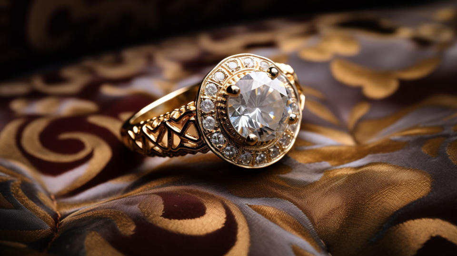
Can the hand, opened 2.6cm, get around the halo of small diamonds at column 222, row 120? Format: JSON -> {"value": true}
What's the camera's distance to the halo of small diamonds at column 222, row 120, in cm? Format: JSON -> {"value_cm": 6.3}
